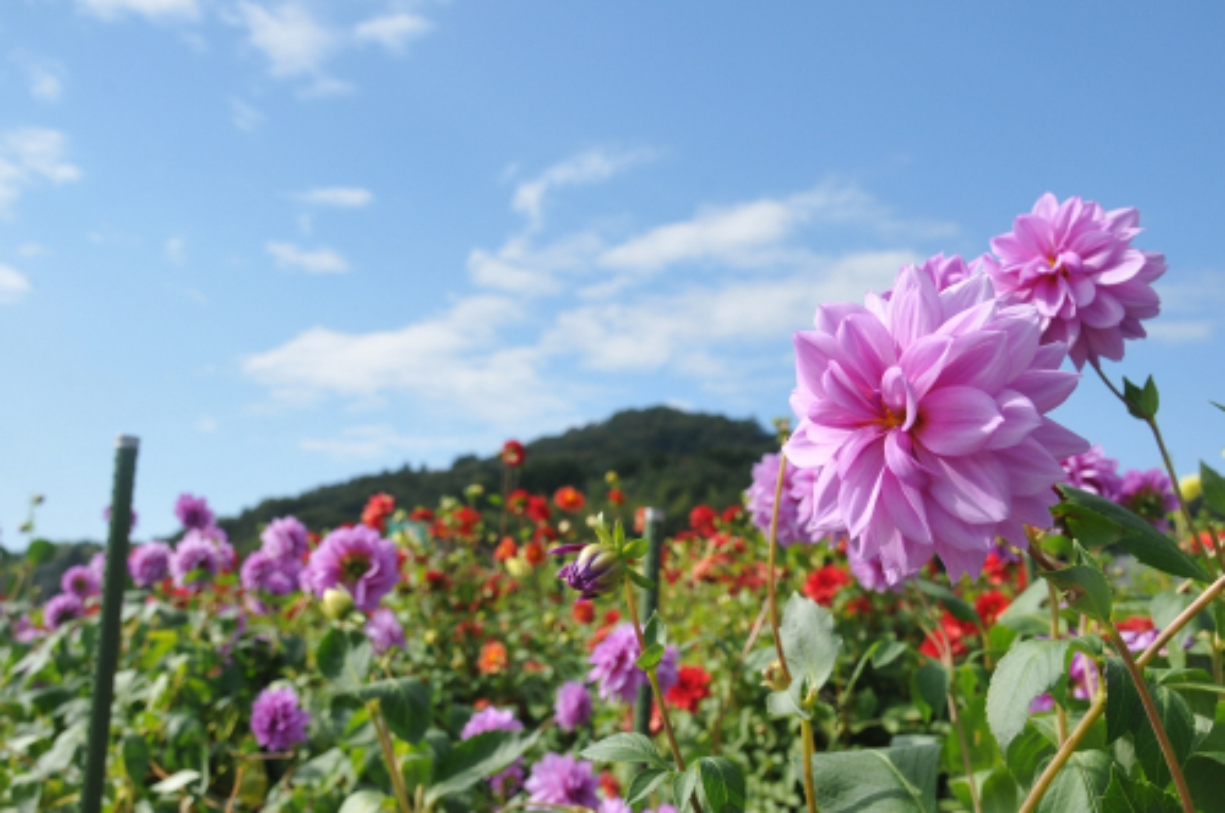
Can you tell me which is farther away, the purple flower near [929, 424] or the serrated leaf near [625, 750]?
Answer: the serrated leaf
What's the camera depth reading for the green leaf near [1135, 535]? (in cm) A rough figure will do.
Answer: about 63 cm
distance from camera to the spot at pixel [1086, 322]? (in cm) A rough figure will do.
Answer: about 82 cm
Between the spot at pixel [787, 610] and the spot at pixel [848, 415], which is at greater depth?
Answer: the spot at pixel [787, 610]
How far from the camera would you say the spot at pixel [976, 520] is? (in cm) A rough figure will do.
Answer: about 58 cm
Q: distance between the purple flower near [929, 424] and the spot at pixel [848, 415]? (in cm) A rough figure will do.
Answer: about 4 cm
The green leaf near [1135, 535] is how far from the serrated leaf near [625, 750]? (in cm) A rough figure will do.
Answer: about 30 cm
